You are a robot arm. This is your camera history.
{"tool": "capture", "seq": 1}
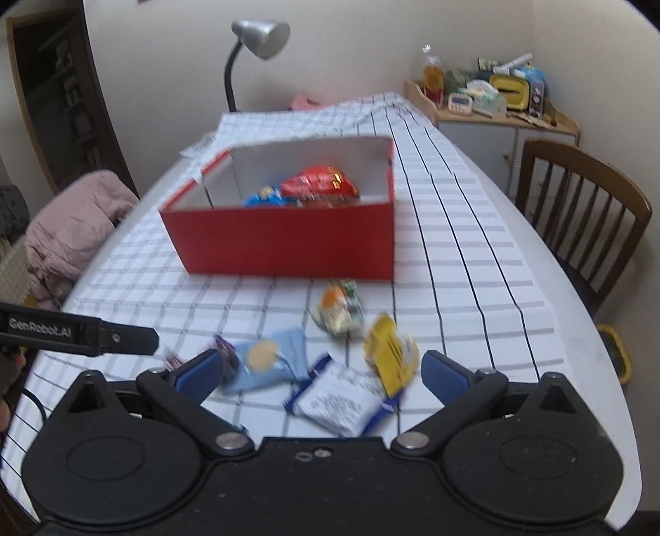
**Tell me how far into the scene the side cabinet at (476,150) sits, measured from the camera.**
~81.4 centimetres

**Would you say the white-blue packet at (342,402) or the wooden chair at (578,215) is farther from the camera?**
the wooden chair

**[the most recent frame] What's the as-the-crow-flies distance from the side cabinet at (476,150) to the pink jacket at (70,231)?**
~138.5 centimetres

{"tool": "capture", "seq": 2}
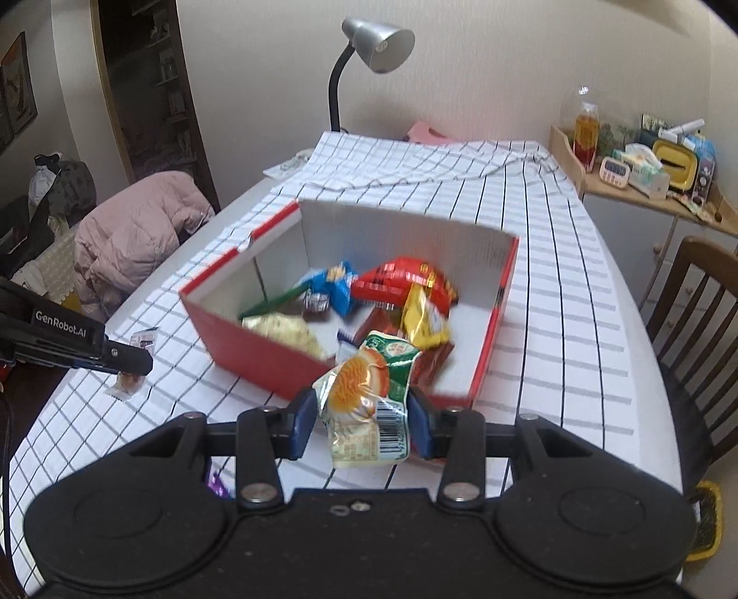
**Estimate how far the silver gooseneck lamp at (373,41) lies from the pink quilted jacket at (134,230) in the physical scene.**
~86.4 centimetres

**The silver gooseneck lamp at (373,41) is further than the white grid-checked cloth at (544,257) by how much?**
~10.8 centimetres

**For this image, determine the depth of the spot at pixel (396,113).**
~92.7 centimetres

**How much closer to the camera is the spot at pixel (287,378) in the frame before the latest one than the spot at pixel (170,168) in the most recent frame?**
260.5 centimetres

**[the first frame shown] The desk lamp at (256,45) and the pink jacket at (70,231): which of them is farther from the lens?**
the pink jacket

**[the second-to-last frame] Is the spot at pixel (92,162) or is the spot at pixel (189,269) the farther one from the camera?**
the spot at pixel (92,162)

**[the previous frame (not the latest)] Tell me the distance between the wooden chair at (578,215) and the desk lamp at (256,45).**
~106.9 centimetres

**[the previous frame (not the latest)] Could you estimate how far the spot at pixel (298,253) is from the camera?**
~33.5 centimetres

